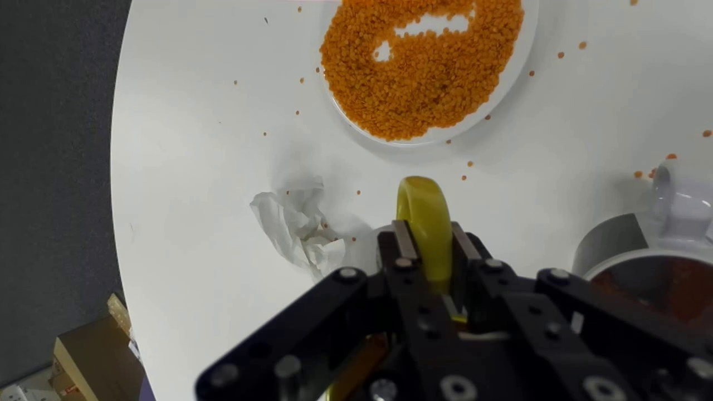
If you measured from the camera, how much farther would the crumpled white tissue near 298,222 be than the spot at pixel 575,298? Answer in a sentence.
=> The crumpled white tissue near 298,222 is 288 mm farther back.
how about the spot at pixel 97,152, is it farther than 4000 mm from the camera
=> No.
Who's farther from the camera here, the spot at pixel 296,137 or the yellow handle near 426,212? Tell me briefly.
=> Farther: the spot at pixel 296,137
How far apart, point to point, are the yellow handle near 426,212 and the crumpled white tissue near 298,222? Answer in a sentence.
=> It comes to 257 mm.
Determine whether the spot at pixel 547,167 or the spot at pixel 102,191 is closer to the camera. Answer in a sentence.
=> The closer one is the spot at pixel 547,167.
please estimate depth for the spot at pixel 48,62
Answer in a sentence.
=> I'd say 2262 mm.
